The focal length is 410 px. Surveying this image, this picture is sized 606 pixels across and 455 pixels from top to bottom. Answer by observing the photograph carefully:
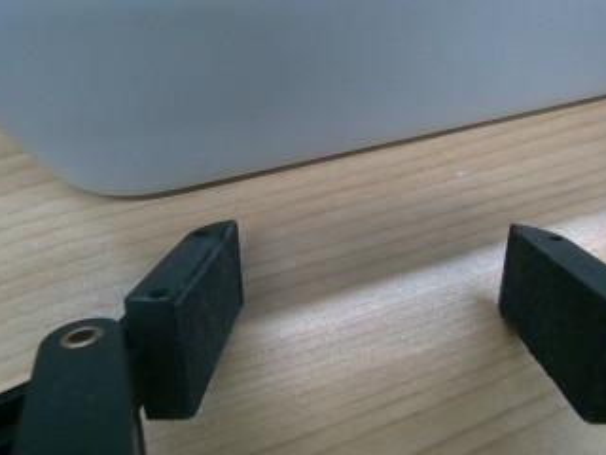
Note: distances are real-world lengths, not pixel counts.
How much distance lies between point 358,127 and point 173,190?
0.187 ft

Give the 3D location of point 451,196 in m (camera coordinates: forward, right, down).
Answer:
(0.120, 0.045, -0.009)

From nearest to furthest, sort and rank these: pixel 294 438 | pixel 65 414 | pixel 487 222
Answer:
pixel 65 414 < pixel 294 438 < pixel 487 222

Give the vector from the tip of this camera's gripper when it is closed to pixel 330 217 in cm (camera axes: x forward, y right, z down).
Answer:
(0.7, -1.0, -1.1)

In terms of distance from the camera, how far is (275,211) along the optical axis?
122mm

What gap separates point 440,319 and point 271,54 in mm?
75

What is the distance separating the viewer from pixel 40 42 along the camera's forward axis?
0.244 ft

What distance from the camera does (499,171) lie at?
124 millimetres

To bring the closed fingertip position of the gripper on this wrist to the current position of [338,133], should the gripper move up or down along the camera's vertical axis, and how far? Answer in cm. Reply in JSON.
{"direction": "up", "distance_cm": 3.4}

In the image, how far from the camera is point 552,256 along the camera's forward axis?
2.87 inches

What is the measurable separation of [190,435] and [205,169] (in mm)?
67

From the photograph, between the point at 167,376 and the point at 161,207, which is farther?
the point at 161,207

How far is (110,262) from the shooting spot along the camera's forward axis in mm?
117

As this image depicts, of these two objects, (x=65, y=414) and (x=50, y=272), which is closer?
(x=65, y=414)

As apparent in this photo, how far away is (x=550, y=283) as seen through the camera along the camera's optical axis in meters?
0.07

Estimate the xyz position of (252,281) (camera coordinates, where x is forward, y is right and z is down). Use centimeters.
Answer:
(11.1, -1.3, 1.4)

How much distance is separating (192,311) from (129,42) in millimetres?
51

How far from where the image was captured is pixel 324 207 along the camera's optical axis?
12.1 centimetres

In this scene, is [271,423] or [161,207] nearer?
[271,423]

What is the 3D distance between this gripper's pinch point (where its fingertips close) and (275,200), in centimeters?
3.3

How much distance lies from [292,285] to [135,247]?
0.05m

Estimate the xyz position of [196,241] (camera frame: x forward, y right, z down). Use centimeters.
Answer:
(8.4, -2.1, 0.3)

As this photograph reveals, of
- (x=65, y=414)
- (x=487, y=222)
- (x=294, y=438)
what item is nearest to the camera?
(x=65, y=414)

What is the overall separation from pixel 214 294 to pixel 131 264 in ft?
0.16

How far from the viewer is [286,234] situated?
118mm

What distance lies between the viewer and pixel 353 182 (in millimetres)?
125

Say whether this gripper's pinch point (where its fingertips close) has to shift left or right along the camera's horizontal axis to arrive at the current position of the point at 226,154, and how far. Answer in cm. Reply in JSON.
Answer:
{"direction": "left", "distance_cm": 3.9}
